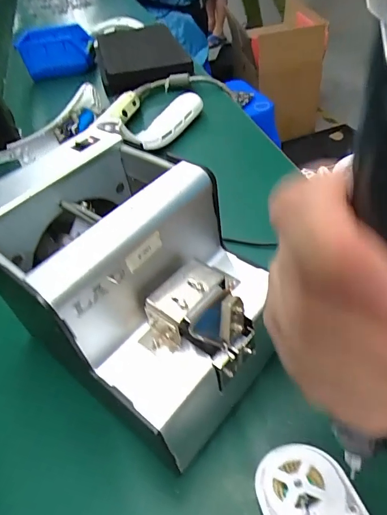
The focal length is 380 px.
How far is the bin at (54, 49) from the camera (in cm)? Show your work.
Edge pixels: (17, 51), (93, 39)
Real size: about 16.0 cm
Size in the image = sqrt((93 - 17)^2 + (51 - 39)^2) = 77 px
Distance from the camera = focal length * real size / size in the image = 380 * 16.0 / 77 = 79.0 cm
